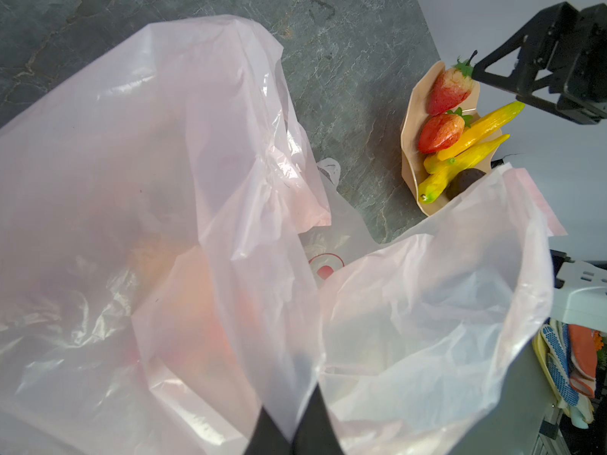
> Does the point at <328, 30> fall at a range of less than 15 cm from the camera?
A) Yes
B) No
B) No
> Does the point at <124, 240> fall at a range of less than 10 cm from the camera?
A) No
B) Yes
A) No
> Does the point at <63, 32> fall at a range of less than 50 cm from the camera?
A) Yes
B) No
A) Yes
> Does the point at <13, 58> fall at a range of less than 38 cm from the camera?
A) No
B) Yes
B) Yes
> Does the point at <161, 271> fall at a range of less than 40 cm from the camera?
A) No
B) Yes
B) Yes
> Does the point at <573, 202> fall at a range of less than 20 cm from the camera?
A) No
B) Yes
A) No
